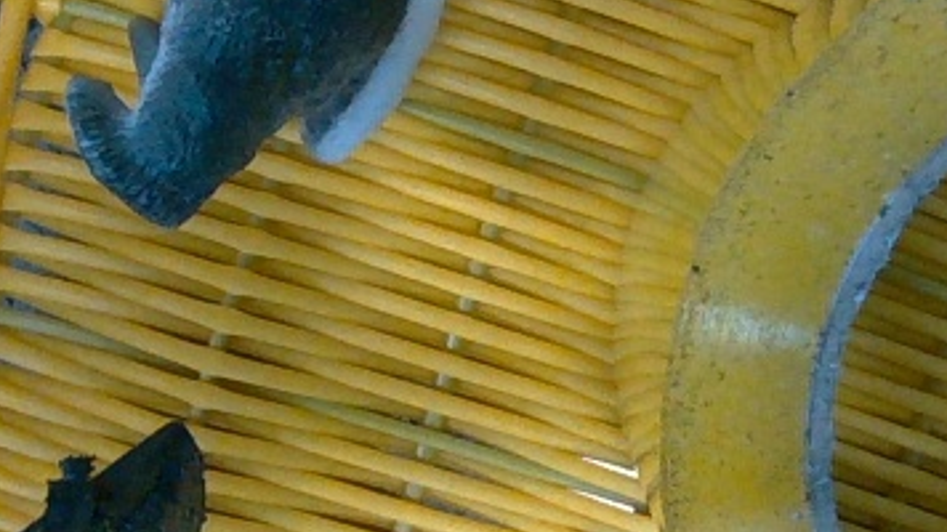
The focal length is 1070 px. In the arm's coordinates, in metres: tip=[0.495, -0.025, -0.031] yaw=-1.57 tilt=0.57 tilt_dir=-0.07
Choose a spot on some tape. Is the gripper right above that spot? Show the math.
Tape: at (740, 421)
Going straight down, the gripper lands at: (644, 464)
Gap right in the picture ≈ 0.009 m
Gap up in the picture ≈ 0.004 m
Picture right, in the arm's axes = (cos(yaw), sin(yaw)) = (cos(-1.57), sin(-1.57)) = (0.001, -1.000)
Picture up, in the arm's axes = (-sin(yaw), cos(yaw)) = (1.000, 0.001)
Move = gap right × picture right + gap up × picture up = 0.009 × (0.001, -1.000) + 0.004 × (1.000, 0.001) = (0.004, -0.009) m
Target = tip + move = (0.495, -0.025) + (0.004, -0.009) = (0.499, -0.034) m
Distance to move = √(0.004² + (-0.009)²) = 0.010 m
Lined up (within 0.02 m)? 0.010 < 0.02, so yes
